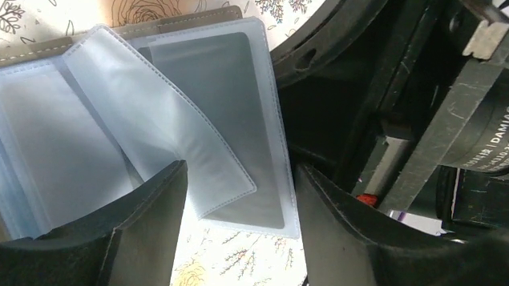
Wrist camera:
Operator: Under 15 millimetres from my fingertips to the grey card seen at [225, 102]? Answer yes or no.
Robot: No
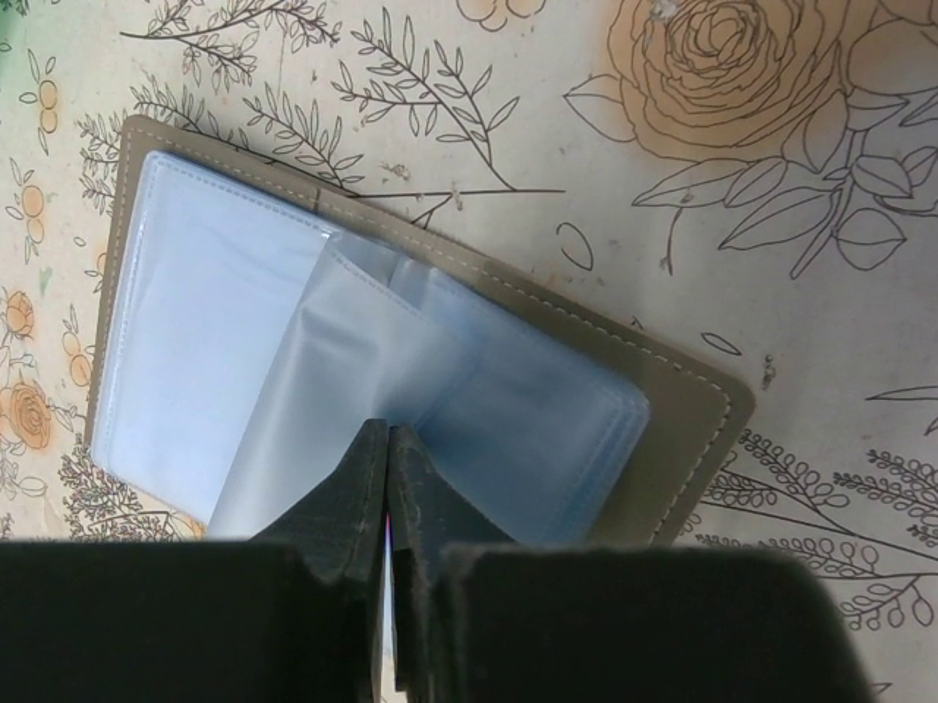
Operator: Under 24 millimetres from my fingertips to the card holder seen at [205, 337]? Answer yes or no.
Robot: No
